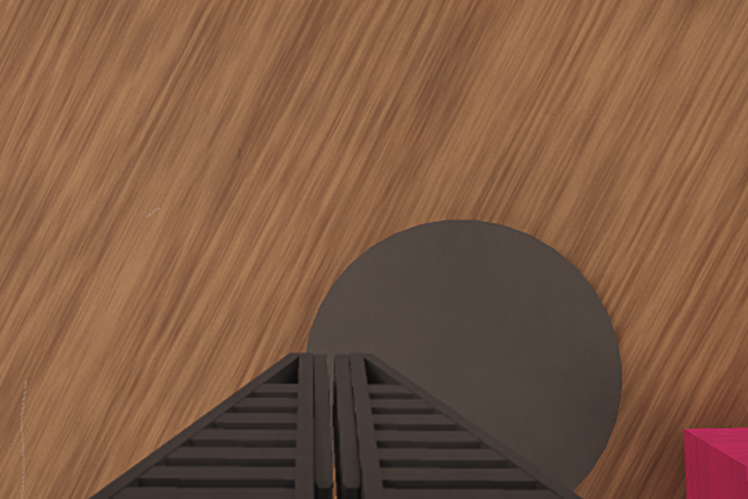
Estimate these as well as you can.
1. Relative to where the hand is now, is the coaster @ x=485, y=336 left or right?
right
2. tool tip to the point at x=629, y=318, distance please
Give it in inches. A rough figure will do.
5 in
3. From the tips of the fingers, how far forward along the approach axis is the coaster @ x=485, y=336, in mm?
93 mm
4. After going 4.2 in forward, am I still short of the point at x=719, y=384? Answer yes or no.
no
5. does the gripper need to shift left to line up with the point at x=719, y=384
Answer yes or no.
no
